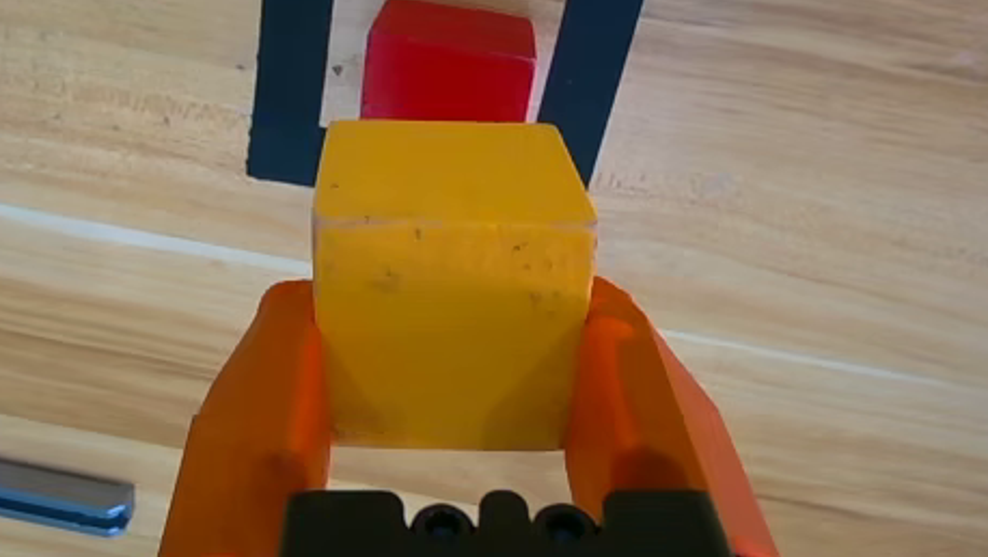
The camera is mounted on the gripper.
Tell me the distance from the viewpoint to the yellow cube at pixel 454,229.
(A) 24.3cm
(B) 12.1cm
B
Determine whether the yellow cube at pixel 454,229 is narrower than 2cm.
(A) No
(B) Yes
A
